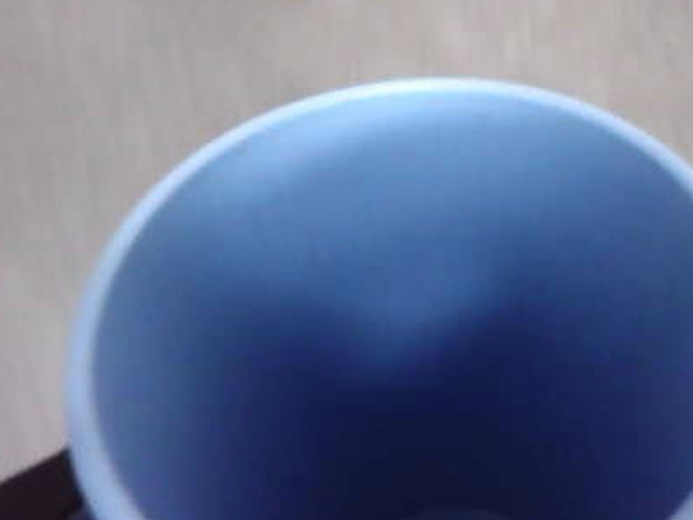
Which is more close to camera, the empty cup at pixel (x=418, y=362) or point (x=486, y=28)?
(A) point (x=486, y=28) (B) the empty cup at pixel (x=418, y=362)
(B)
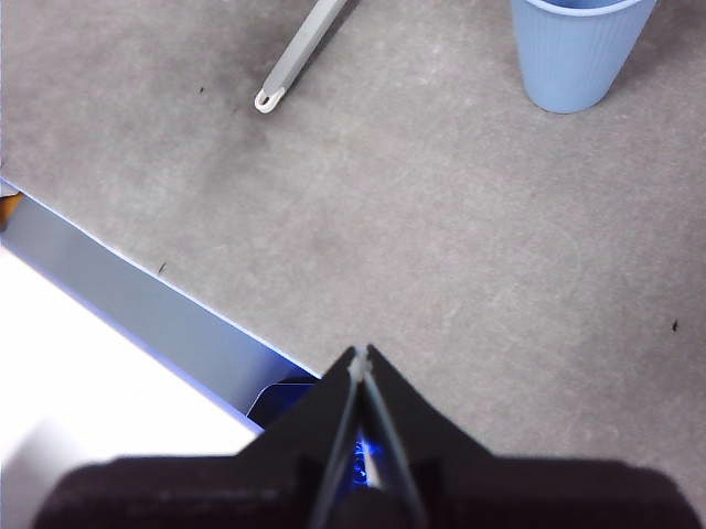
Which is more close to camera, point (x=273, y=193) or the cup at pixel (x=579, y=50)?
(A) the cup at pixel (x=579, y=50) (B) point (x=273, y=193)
(A)
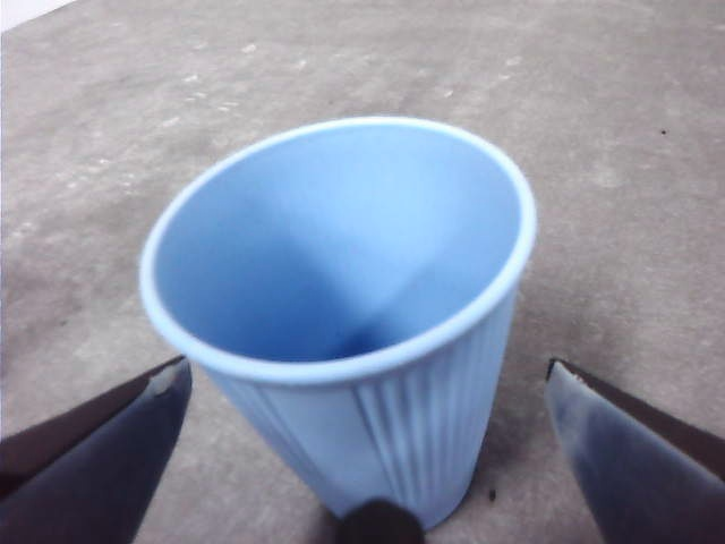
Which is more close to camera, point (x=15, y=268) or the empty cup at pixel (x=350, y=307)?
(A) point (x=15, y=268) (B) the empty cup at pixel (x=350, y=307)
(B)
